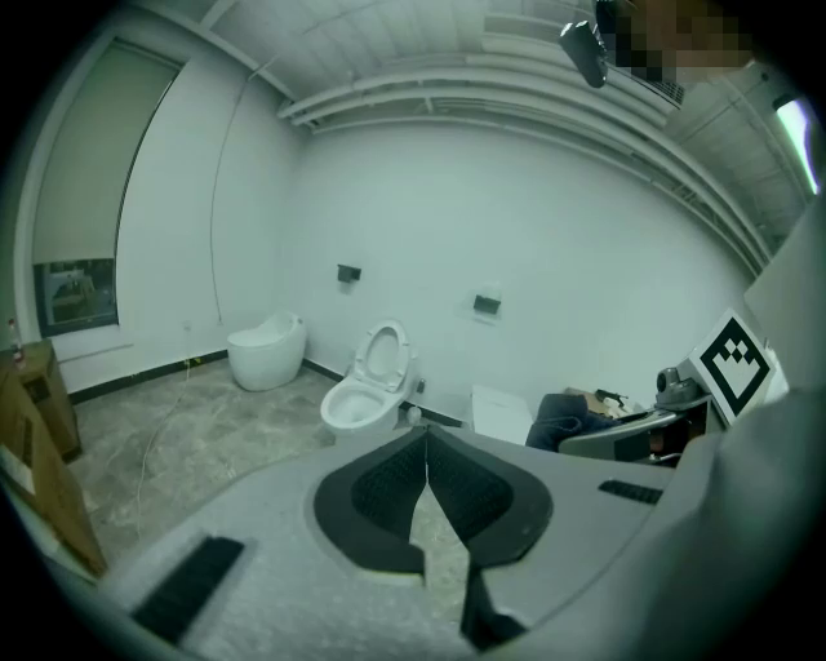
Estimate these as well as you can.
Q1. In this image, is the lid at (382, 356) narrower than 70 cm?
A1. Yes.

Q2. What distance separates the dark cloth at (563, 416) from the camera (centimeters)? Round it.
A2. ~14 cm.

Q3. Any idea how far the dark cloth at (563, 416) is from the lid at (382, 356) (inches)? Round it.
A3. ~47 in.

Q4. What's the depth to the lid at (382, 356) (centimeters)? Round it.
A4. ~127 cm.

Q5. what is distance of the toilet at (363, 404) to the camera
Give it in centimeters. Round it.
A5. ~120 cm.

